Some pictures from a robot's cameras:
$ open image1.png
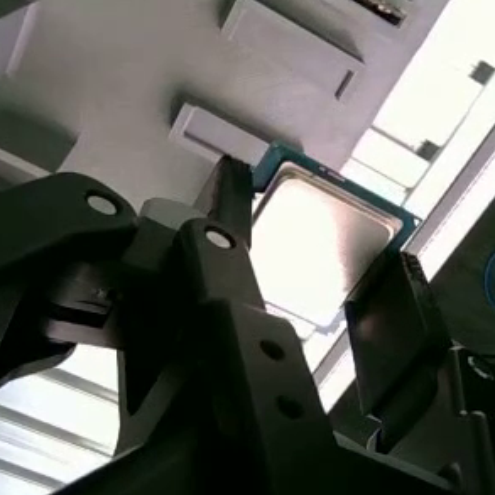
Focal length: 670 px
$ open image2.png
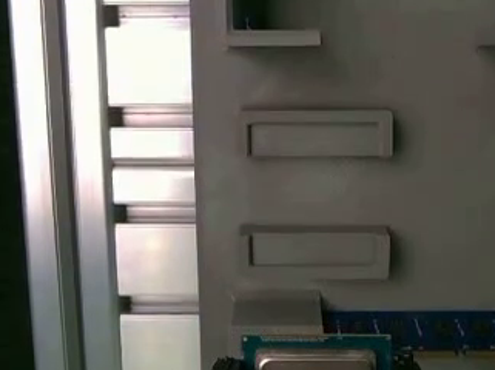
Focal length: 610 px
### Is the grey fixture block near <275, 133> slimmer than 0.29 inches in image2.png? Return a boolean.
false

